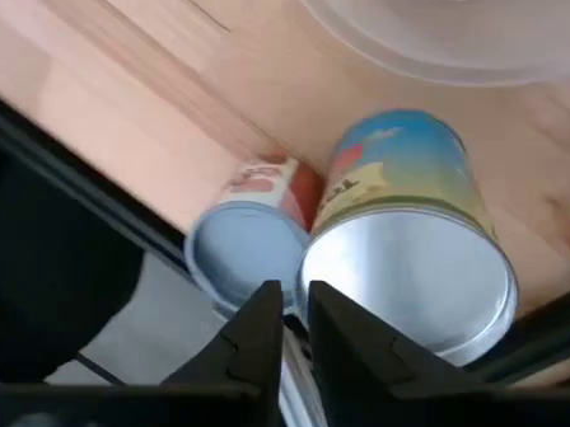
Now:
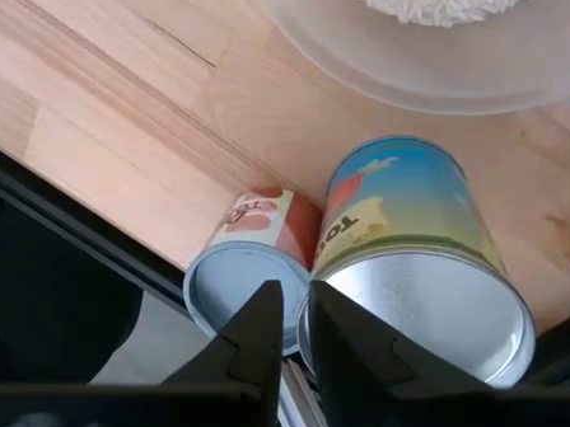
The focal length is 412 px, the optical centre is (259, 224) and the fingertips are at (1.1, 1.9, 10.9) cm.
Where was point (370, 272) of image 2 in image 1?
[365, 231]
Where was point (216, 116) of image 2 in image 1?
[227, 80]
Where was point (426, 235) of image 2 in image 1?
[422, 196]
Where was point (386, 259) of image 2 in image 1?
[381, 218]
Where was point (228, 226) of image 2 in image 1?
[232, 188]
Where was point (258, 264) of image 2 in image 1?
[260, 226]
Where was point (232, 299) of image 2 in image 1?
[232, 260]
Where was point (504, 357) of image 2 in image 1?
[489, 318]
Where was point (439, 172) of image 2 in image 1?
[441, 143]
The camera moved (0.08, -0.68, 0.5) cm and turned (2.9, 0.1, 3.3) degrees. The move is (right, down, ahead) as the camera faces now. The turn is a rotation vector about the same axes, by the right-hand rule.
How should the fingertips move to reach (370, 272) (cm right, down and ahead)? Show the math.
Same point in image 1: (365, 231)
Lens distortion: small
Without the rotation = (365, 231) rotated by (-2.9, -0.1, -3.3) degrees = (365, 246)
Parallax in y = 246 - 272 = -26 px
Pixels from centre = 246 - 224 = 22 px
Depth = (focal length * move down - pixels from centre * move ahead) / parallax = (412 * (-0.68) - 22 * 0.5) / (-26) = (-280.16 - 11) / (-26) = -291.16 / (-26) = 11.2 cm
Right of the camera = (x - centre x) * depth / focal length = (370 - 259) * 11.2 / 412 = 3.0 cm
Down from the camera = (y - centre y) * depth / focal length = (272 - 224) * 11.2 / 412 = 1.3 cm
From the fingertips = (right, down, depth) - fingertips = (3.0, 1.3, 11.2) - (1.1, 1.9, 10.9) = (1.9, -0.6, 0.3) cm
Between the fingers? yes
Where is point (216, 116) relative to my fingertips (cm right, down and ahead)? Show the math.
Same point in image 1: (227, 80)
Lens distortion: small
Without the rotation = (227, 80) rotated by (-2.9, -0.1, -3.3) degrees = (219, 105)
Parallax in y = 105 - 116 = -11 px
Pixels from centre = 105 - 224 = -119 px
Depth = (focal length * move down - pixels from centre * move ahead) / parallax = (412 * (-0.68) - (-119) * 0.5) / (-11) = (-280.16 - (-59.5)) / (-11) = -220.66 / (-11) = 20.1 cm
Right of the camera = (x - centre x) * depth / focal length = (216 - 259) * 20.1 / 412 = -2.1 cm
Down from the camera = (y - centre y) * depth / focal length = (116 - 224) * 20.1 / 412 = -5.3 cm
From the fingertips = (right, down, depth) - fingertips = (-2.1, -5.3, 20.1) - (1.1, 1.9, 10.9) = (-3.2, -7.2, 9.2) cm
Between the fingers? no
